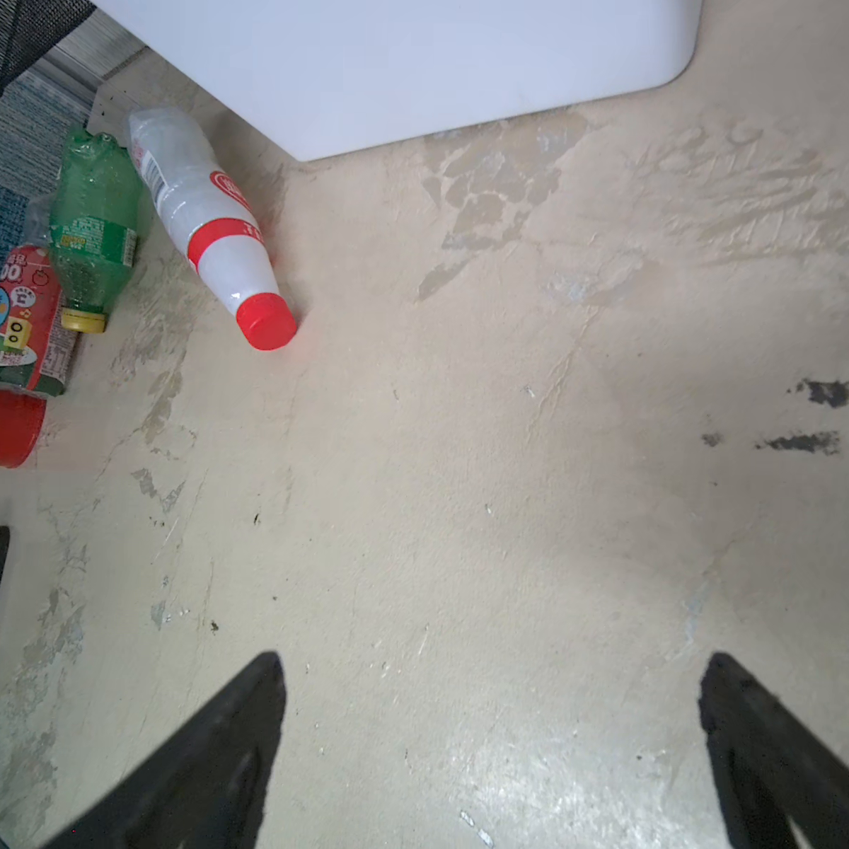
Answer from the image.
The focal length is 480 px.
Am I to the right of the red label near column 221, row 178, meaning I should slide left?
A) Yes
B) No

A) Yes

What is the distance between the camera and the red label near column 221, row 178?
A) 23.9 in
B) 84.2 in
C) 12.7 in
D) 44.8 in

C) 12.7 in

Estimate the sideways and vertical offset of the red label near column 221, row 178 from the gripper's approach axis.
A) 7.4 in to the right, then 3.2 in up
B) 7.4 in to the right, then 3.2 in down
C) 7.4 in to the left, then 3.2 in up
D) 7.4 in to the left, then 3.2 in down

C) 7.4 in to the left, then 3.2 in up

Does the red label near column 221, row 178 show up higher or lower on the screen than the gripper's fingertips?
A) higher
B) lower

A) higher

